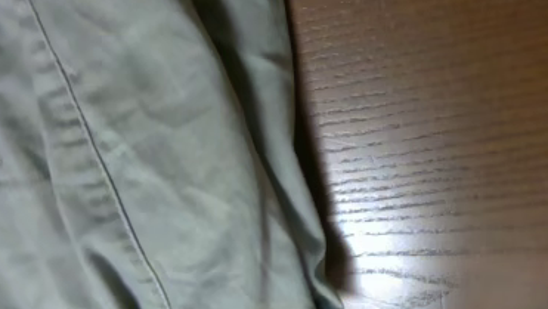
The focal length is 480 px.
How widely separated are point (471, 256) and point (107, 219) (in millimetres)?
167

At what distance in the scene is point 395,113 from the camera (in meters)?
0.192

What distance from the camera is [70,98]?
0.707 ft

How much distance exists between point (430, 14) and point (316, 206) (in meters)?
0.095

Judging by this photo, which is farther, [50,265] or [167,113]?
[50,265]

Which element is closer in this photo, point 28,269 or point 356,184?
point 356,184

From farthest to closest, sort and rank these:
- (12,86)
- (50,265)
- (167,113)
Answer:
(50,265) → (12,86) → (167,113)

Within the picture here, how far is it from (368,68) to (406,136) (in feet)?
0.106

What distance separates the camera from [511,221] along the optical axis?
19.4cm

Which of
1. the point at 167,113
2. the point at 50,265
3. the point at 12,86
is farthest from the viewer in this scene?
the point at 50,265

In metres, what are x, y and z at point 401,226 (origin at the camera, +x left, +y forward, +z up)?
(-0.057, 0.209, -0.033)

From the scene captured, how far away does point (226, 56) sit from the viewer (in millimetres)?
197

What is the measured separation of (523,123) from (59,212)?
21.0 cm

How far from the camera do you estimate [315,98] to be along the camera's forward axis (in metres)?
0.199

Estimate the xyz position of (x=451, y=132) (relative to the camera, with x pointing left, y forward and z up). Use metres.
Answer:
(-0.072, 0.188, 0.009)

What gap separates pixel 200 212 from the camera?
0.691 ft

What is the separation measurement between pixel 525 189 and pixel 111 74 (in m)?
0.177

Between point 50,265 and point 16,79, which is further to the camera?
point 50,265

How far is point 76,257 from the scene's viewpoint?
9.62 inches

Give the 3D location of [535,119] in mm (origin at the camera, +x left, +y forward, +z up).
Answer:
(-102, 177, 14)

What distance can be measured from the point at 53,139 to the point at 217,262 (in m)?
0.090

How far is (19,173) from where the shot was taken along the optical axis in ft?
0.785

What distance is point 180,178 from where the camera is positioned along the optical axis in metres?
0.209
